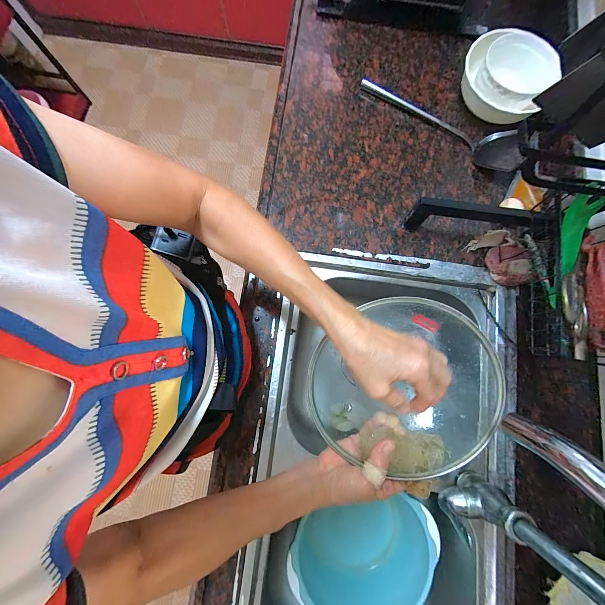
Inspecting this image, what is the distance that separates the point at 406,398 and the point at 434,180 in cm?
49.0

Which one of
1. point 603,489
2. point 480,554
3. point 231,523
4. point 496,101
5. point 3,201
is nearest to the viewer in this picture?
point 3,201

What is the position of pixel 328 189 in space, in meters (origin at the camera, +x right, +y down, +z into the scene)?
(0.053, -0.233, 0.567)

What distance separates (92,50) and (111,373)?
203.1cm

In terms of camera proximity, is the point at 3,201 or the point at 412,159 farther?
the point at 412,159

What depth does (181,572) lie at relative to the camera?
0.280m

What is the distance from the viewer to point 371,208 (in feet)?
1.838

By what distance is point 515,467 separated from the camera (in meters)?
0.478

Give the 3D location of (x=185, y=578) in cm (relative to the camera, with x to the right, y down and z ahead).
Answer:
(-12.0, 28.3, 28.3)

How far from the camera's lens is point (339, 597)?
1.746 ft

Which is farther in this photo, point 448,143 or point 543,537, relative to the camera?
point 448,143

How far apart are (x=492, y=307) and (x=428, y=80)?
1.668ft

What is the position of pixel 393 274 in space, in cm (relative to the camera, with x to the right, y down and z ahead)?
(17.8, -5.6, 54.0)

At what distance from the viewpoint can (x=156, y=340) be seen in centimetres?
25.0

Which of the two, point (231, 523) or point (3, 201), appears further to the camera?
point (231, 523)

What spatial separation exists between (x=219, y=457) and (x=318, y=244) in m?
0.428

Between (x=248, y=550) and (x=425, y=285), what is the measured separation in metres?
0.565

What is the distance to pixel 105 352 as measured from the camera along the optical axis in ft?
0.678

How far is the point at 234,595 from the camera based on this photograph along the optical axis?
44.2 centimetres

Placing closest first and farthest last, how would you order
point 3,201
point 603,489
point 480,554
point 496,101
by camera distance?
1. point 3,201
2. point 603,489
3. point 480,554
4. point 496,101

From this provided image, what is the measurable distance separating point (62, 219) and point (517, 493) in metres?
0.712

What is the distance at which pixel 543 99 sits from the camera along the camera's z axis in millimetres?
288

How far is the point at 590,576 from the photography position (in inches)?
10.33
